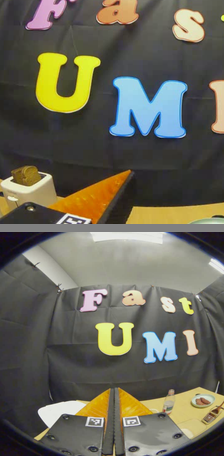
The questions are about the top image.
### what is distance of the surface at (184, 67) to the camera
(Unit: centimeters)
89.3

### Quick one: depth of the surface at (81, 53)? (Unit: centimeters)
94.8

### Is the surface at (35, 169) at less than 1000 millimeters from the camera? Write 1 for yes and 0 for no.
1

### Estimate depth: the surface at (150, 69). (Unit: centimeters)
90.8

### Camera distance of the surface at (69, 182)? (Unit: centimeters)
88.9

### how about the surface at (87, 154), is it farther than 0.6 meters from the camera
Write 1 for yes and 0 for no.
1

